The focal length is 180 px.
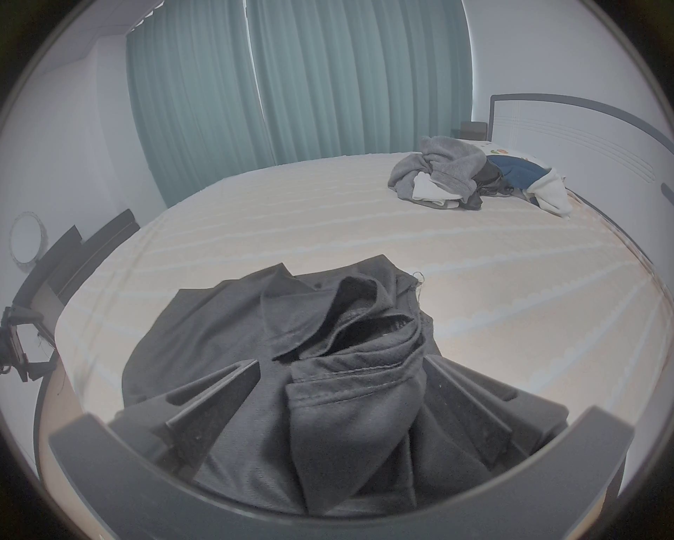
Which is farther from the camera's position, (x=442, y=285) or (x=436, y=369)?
(x=442, y=285)

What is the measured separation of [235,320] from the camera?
0.520 feet

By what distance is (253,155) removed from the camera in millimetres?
1390

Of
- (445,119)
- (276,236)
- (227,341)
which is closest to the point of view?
(227,341)

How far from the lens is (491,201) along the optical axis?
1.137 ft

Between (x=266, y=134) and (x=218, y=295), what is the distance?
168.0cm

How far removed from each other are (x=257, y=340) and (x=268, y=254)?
0.513 feet

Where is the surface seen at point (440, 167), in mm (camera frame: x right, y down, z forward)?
(204, -201, 298)

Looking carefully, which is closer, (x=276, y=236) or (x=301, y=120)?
(x=276, y=236)

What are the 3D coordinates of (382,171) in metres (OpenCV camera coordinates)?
(0.165, -0.356, 0.597)

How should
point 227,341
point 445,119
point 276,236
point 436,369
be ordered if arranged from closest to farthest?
point 436,369 → point 227,341 → point 276,236 → point 445,119

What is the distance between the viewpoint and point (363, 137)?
1.261 meters

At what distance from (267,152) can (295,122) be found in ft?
1.172

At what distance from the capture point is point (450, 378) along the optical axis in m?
0.064

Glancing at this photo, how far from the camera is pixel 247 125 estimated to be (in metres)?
1.211

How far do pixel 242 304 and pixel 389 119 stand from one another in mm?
1645

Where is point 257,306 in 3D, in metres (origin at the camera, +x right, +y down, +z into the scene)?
(-0.081, 0.036, 0.174)

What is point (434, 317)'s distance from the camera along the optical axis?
15.8cm

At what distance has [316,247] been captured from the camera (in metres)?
0.265

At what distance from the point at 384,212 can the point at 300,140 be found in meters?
1.427

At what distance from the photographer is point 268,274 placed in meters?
0.189

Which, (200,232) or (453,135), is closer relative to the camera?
(200,232)

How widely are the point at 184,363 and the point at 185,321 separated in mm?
53
